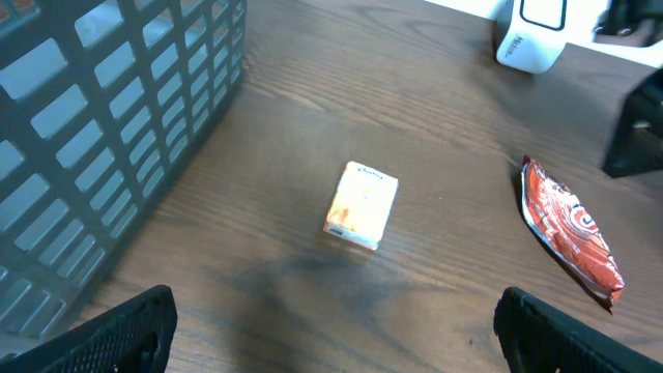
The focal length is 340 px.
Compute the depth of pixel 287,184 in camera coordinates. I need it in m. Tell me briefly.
Close to 0.334 m.
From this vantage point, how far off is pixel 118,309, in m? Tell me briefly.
Depth: 0.077 m.
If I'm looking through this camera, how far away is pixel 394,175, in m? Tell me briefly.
About 0.365 m from the camera.
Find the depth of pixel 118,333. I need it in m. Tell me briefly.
It's 0.073 m away.
